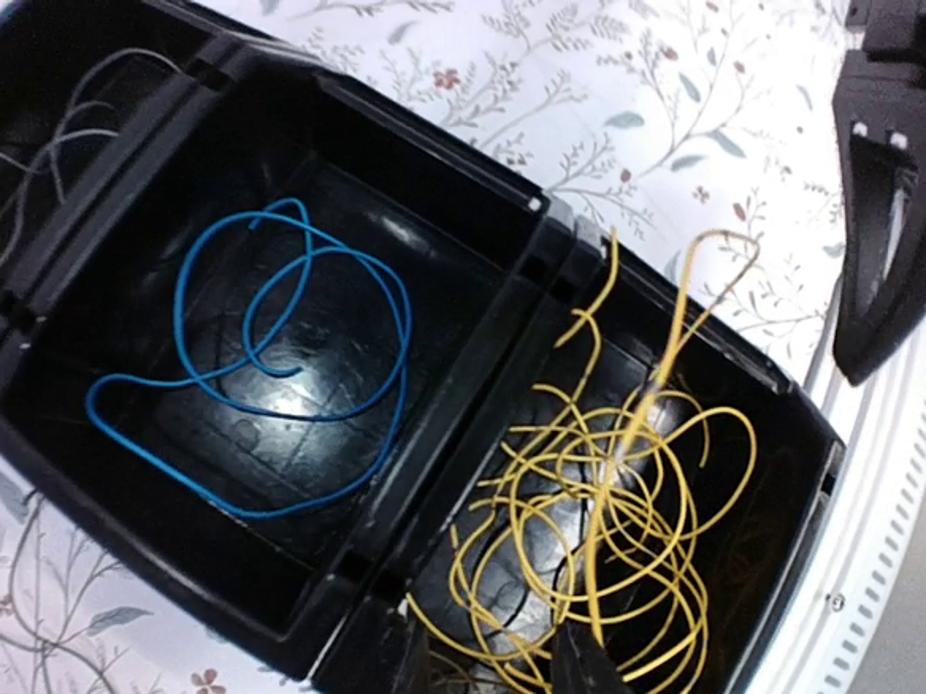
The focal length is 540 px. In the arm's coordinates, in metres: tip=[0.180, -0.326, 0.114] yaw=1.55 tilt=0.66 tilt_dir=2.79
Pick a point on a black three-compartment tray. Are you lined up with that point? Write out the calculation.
Black three-compartment tray: at (232, 130)
Where the gripper would land if lowered vertically: (423, 557)
Gap right in the picture ≈ -0.073 m
Gap up in the picture ≈ 0.137 m
Picture right, in the arm's axes = (cos(yaw), sin(yaw)) = (cos(1.55), sin(1.55)) = (0.021, 1.000)
Picture up, in the arm's axes = (-sin(yaw), cos(yaw)) = (-1.000, 0.021)
Move = gap right * picture right + gap up * picture up = -0.073 * (0.021, 1.000) + 0.137 * (-1.000, 0.021) = (-0.139, -0.070) m
Target = tip + move = (0.180, -0.326) + (-0.139, -0.070) = (0.041, -0.396) m
Length of the move = sqrt((-0.139)^2 + (-0.070)^2) = 0.156 m
Lined up (within 0.02 m)? 0.156 >= 0.02, so no
